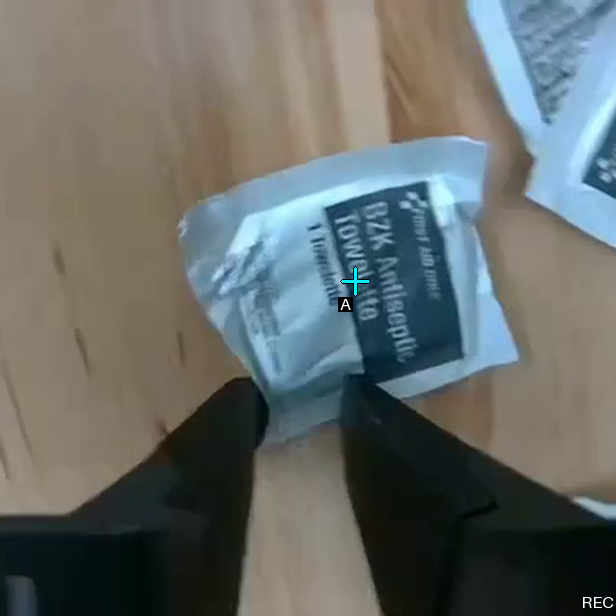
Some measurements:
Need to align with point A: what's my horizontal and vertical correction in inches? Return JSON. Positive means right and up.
{"right_in": 0.3, "up_in": 1.1}
